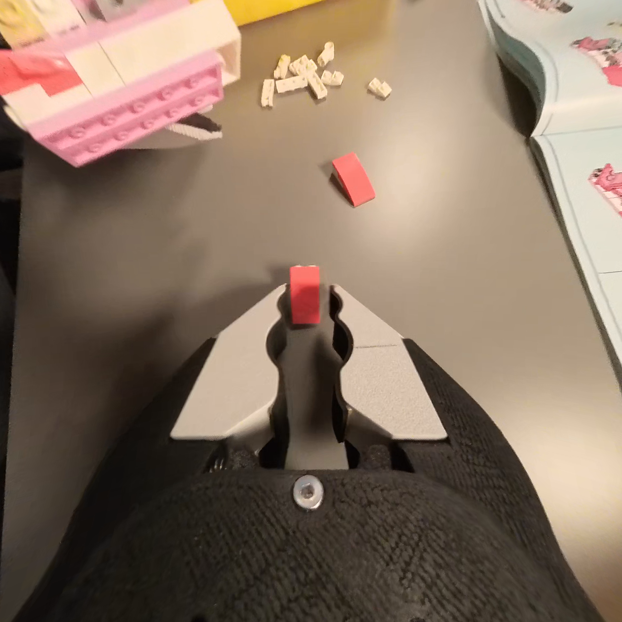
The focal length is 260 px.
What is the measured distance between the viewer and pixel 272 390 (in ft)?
0.248

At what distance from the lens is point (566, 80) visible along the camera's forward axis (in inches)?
6.35

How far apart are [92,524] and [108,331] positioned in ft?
0.480

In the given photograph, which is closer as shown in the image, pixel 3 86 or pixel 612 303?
pixel 3 86

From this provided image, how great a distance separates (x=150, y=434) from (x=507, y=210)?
0.704 ft

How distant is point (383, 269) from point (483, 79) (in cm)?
17.3

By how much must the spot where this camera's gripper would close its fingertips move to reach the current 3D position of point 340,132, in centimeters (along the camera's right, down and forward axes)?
(2.2, -11.8, 3.9)

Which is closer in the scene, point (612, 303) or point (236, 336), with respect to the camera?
point (236, 336)

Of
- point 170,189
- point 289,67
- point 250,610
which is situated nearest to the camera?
point 250,610

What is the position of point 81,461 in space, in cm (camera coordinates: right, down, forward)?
(-12.7, 8.4, 14.5)

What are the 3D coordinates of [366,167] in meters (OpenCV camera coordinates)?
(0.039, -0.101, 0.183)

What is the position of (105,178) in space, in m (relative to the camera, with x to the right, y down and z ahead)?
(-0.156, -0.100, 0.198)

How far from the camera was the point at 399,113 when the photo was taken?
0.193 m

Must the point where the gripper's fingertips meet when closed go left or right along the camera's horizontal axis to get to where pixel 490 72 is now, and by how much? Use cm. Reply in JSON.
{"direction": "right", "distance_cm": 13.6}

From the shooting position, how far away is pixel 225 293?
165 millimetres

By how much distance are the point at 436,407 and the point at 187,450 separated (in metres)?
0.064

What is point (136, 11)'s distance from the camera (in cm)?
6.5

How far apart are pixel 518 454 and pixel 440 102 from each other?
23.3 centimetres

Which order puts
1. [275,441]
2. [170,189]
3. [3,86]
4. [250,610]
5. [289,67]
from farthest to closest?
1. [289,67]
2. [170,189]
3. [275,441]
4. [3,86]
5. [250,610]

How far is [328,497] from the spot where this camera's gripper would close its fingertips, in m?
0.115

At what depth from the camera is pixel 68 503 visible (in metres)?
0.139

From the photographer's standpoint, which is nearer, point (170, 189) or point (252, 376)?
point (252, 376)

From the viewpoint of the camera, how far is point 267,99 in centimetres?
20.1

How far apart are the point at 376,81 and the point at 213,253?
178 millimetres

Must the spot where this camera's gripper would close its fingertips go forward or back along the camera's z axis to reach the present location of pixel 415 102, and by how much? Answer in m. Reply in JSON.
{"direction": "forward", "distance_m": 0.041}

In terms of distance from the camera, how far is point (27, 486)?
14.3 cm

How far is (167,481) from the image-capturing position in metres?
0.055
